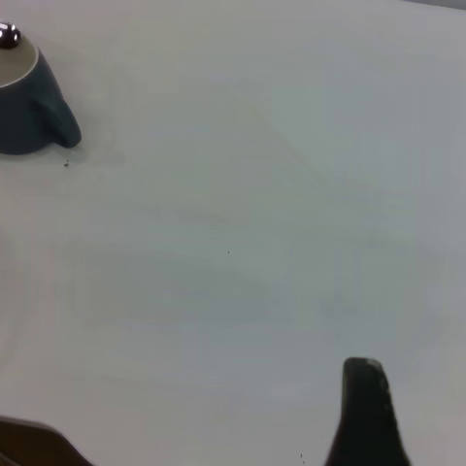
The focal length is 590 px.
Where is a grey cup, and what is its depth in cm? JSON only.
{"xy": [4, 112], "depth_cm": 52.7}
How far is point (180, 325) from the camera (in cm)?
49.9
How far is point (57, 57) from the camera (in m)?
0.66
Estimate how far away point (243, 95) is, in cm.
64.0
